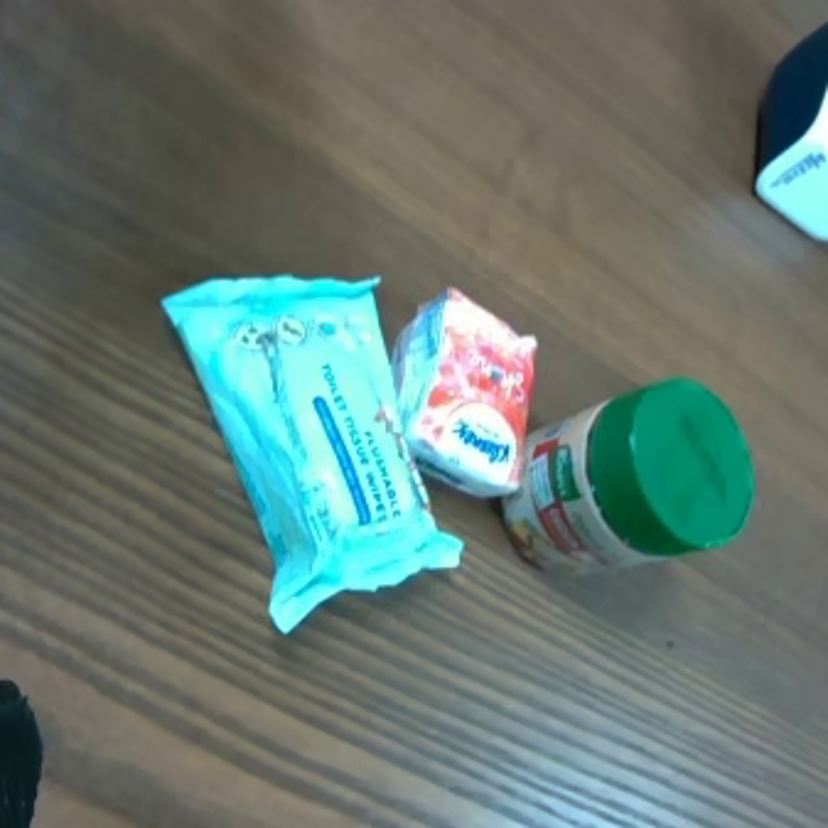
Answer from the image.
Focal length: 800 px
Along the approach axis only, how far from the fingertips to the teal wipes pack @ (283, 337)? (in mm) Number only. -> 201
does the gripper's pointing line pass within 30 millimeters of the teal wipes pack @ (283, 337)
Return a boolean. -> false
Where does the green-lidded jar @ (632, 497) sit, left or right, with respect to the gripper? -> right
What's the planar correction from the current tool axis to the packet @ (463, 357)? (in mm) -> 5 to the right / 38 down
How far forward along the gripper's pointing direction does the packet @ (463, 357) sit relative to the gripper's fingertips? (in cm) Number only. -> 23.0
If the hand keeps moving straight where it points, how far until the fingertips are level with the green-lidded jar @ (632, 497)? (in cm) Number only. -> 17.7
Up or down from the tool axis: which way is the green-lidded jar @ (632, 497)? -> down
